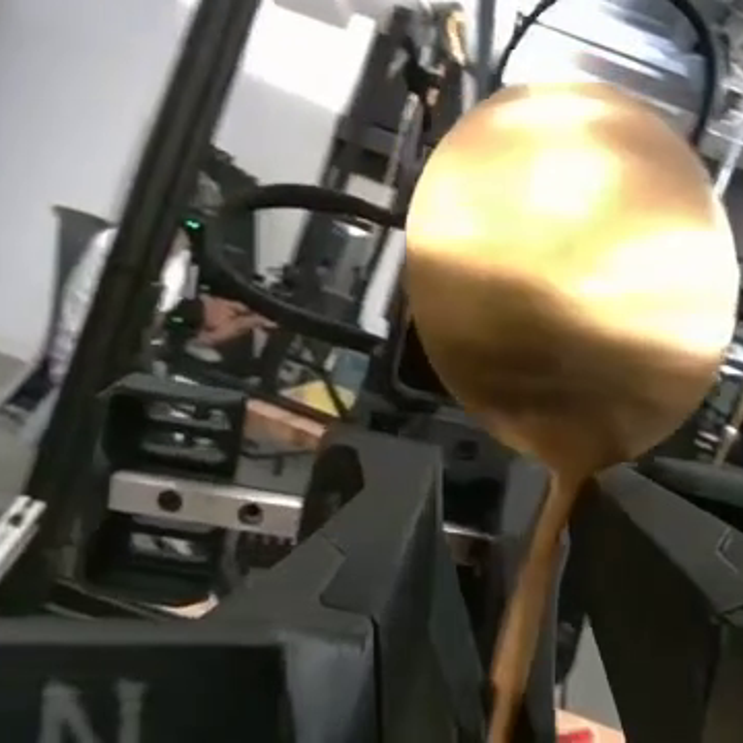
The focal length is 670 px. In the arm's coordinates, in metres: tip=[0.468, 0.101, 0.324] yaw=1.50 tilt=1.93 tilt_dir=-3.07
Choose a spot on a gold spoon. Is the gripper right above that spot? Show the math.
Gold spoon: pixel (572, 275)
Where the gripper would land: (431, 705)
Offset right in the picture ≈ -0.006 m (as if seen from straight overhead; perspective puts the point's pixel right of the landing spot)
Offset up in the picture ≈ -0.027 m (as if seen from straight overhead; perspective puts the point's pixel above the landing spot)
Picture right, in the arm's axes = (cos(yaw), sin(yaw)) = (cos(1.50), sin(1.50)) = (0.071, 0.997)
Picture up, in the arm's axes = (-sin(yaw), cos(yaw)) = (-0.997, 0.071)
Move = offset right × picture right + offset up × picture up = -0.006 × (0.071, 0.997) + (-0.027) × (-0.997, 0.071) = (0.026, -0.008) m
New position = tip + move = (0.468, 0.101) + (0.026, -0.008) = (0.494, 0.093) m
Distance to move = √(0.026² + (-0.008)²) = 0.027 m
Lined up (within 0.02 m)? 0.027 ≥ 0.02, so no
